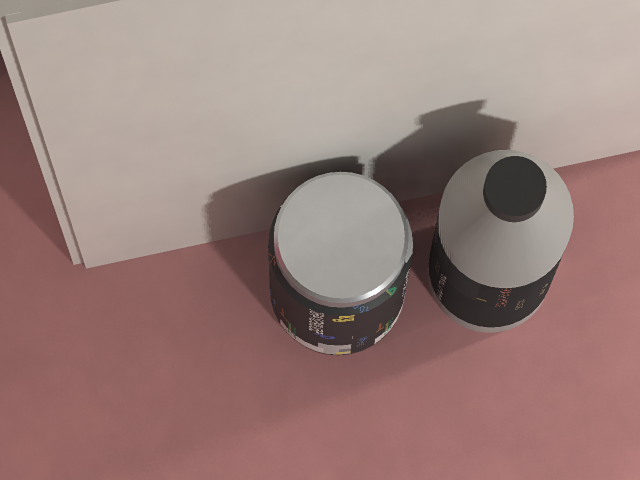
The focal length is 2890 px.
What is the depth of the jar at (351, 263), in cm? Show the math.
Actual size ≈ 7.2 cm
Edges: (269, 263), (410, 263)
Size in the image = 410 - 269 = 141 px
Depth = focal length × actual size / size in the image = 2890 × 7.2 / 141 = 147.6 cm
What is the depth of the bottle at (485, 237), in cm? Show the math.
Actual size ≈ 6.5 cm
Edges: (436, 223), (560, 259)
Size in the image = √((560 - 436)² + (259 - 223)²) = 129 px
Depth = focal length × actual size / size in the image = 2890 × 6.5 / 129 = 145.6 cm
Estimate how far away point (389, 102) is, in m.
1.388
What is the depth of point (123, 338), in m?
1.576
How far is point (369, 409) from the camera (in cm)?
156.9
